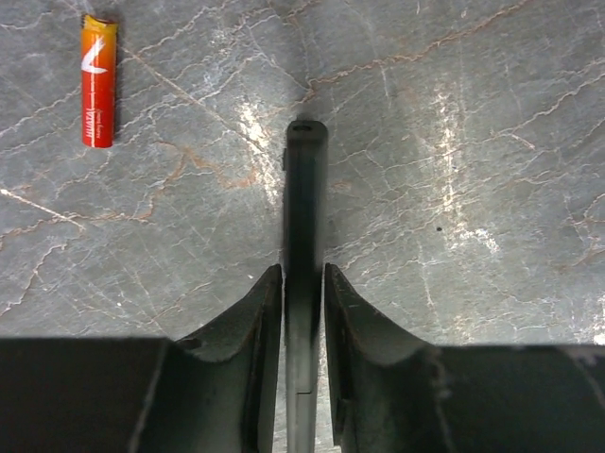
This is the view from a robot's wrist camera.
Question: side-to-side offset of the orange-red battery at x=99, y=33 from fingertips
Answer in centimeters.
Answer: 6.5 to the left

